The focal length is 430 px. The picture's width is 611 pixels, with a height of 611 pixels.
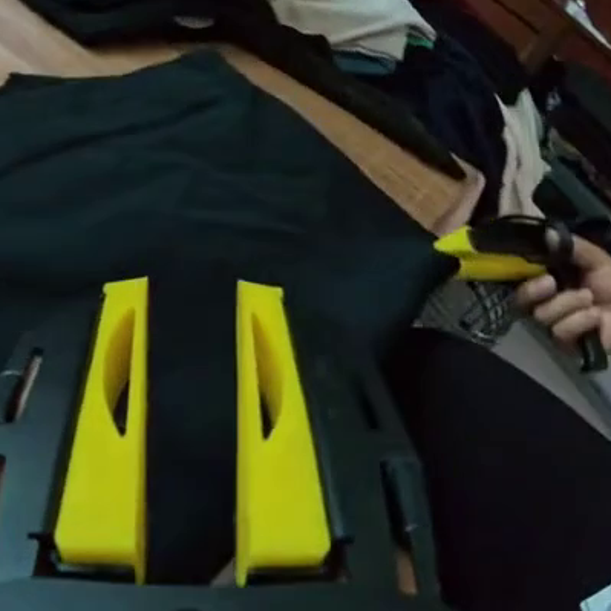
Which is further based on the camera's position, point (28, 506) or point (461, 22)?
point (461, 22)

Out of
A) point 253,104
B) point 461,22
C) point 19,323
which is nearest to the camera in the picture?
point 19,323

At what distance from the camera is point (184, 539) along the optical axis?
0.157 meters

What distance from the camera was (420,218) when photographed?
43.3 cm

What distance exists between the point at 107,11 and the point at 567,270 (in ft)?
1.733

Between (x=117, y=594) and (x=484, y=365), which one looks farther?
(x=484, y=365)

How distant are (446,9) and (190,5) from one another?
0.523 metres

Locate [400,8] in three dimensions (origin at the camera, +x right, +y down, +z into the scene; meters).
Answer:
(0.185, -0.483, 0.625)

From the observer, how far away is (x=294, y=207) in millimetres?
313

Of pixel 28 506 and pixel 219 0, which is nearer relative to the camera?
pixel 28 506

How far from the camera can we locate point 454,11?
0.713 meters

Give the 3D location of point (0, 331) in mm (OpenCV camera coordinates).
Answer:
(-138, 13, 164)

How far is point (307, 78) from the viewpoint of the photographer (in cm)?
50.5

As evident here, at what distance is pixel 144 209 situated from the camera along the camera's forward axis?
244 millimetres

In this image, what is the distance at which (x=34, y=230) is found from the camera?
7.87 inches

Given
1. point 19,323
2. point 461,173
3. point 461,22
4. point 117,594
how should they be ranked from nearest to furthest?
point 117,594
point 19,323
point 461,173
point 461,22

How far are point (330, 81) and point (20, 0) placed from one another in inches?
15.78

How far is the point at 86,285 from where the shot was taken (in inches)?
7.87

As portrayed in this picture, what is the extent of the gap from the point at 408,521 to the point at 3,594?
66 millimetres

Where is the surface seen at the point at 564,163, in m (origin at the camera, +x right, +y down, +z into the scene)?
(0.541, -0.275, 0.793)

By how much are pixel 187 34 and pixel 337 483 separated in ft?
1.802

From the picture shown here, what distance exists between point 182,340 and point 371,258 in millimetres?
154

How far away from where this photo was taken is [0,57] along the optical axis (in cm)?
29.0
